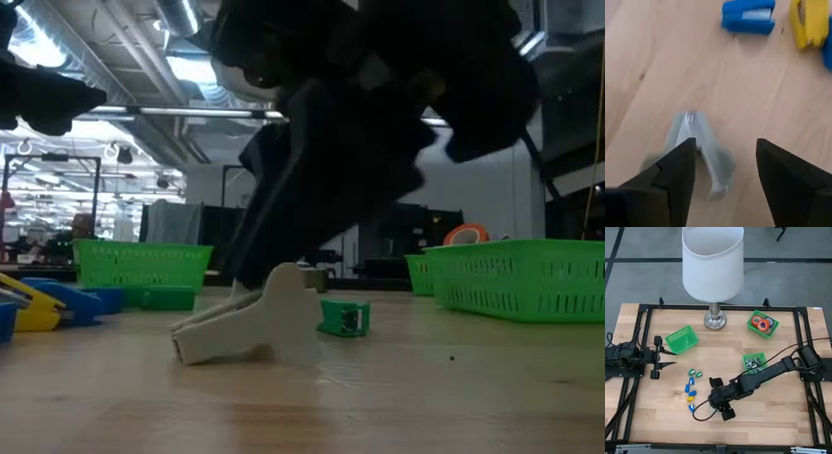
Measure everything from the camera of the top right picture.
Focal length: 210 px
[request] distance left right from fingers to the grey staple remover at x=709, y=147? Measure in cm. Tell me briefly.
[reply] Probably 1.1 cm to the left.
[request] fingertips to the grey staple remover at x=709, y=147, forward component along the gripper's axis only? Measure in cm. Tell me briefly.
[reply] 1.4 cm from the fingertips.
